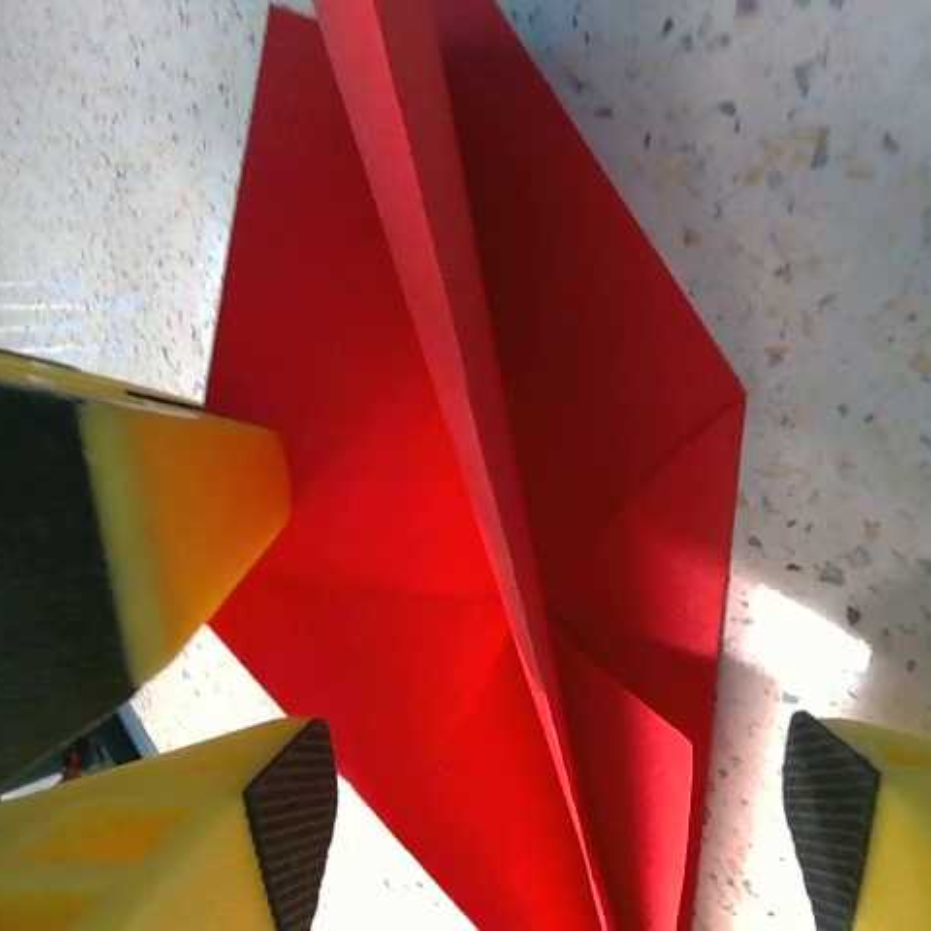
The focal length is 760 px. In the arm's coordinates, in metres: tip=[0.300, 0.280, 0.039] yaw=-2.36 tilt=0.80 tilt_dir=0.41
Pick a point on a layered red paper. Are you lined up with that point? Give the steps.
Layered red paper: pixel (377, 295)
Where the gripper would land if it went straight down: (695, 675)
Offset right in the picture ≈ -0.048 m
Offset up in the picture ≈ 0.056 m
Picture right, in the arm's axes = (cos(yaw), sin(yaw)) = (cos(-2.36), sin(-2.36)) = (-0.710, -0.704)
Picture up, in the arm's axes = (-sin(yaw), cos(yaw)) = (0.704, -0.710)
Move = offset right × picture right + offset up × picture up = -0.048 × (-0.710, -0.704) + 0.056 × (0.704, -0.710) = (0.074, -0.006) m
New position = tip + move = (0.300, 0.280) + (0.074, -0.006) = (0.374, 0.274) m
Distance to move = √(0.074² + (-0.006)²) = 0.074 m
Lined up (within 0.02 m)? 0.074 ≥ 0.02, so no
